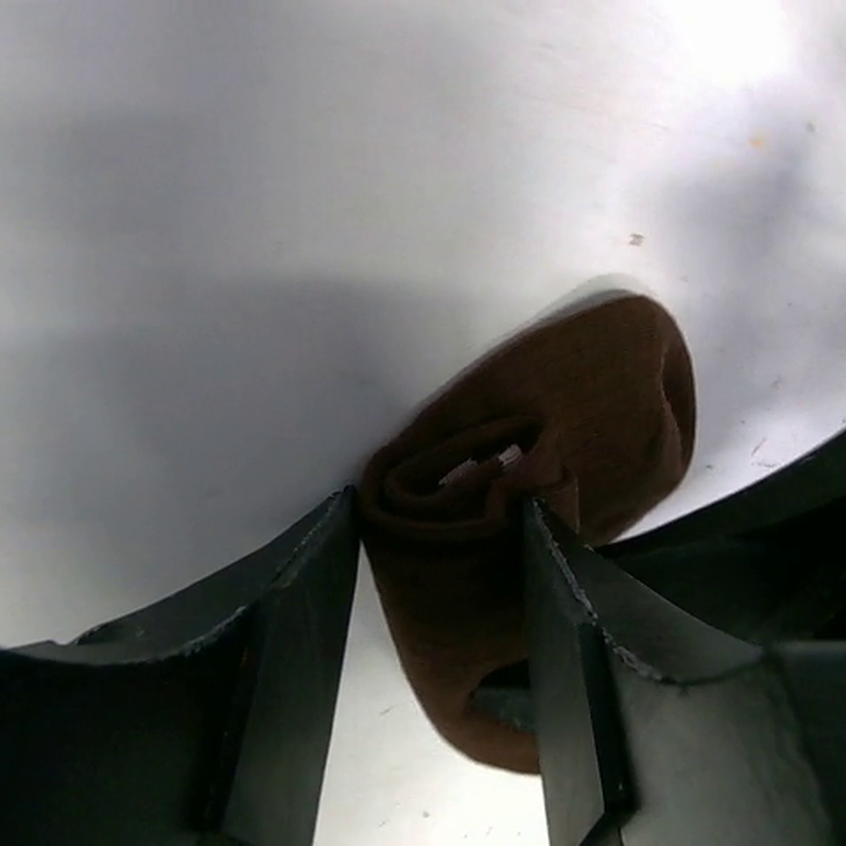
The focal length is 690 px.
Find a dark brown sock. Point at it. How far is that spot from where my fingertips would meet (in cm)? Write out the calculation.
Where the fingertips would meet: pixel (436, 509), depth ≈ 14.9 cm
Dark brown sock: pixel (575, 418), depth ≈ 16.7 cm
Forward = object depth − fingertip depth = 16.7 − 14.9 = 1.8 cm
Right of the fingertips ≈ 3.3 cm
Down from the fingertips ≈ -2.0 cm
Total distance = √(forward² + right² + down²) = √(1.8² + 3.3² + (-2.0)²) = 4.3 cm
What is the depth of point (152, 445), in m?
0.120
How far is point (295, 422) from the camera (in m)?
0.135
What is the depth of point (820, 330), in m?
0.240
